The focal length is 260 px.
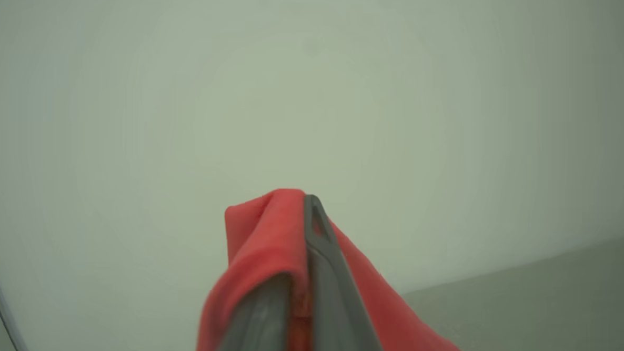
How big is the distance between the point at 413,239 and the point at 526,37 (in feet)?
1.518

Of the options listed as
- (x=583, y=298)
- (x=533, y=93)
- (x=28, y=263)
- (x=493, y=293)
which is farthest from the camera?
(x=28, y=263)

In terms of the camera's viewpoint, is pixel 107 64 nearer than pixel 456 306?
No

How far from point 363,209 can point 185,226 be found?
407mm

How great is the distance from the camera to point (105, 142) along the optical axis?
1.849 ft

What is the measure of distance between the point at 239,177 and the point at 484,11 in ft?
1.946

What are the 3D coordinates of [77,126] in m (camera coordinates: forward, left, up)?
(0.561, 0.519, 0.109)

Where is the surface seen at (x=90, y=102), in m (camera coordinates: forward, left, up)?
(0.554, 0.481, 0.159)

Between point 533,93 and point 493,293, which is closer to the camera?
point 493,293

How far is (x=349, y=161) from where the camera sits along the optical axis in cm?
55.1

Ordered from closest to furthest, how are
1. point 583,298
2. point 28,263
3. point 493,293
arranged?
point 583,298 < point 493,293 < point 28,263

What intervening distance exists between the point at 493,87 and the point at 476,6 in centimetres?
15.9

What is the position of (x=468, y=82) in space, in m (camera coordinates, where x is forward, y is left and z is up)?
(0.520, -0.313, 0.186)

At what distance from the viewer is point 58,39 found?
538 mm

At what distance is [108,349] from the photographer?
61.4 cm

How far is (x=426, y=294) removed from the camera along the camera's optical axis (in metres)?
0.505

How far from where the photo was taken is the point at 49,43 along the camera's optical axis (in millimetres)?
539

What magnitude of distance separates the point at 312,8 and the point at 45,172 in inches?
27.56

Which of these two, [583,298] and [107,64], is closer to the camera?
[583,298]

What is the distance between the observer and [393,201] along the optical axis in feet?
1.819

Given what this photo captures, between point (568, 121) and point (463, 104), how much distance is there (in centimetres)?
22.9

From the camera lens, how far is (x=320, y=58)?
0.530 m

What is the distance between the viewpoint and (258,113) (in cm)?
54.8
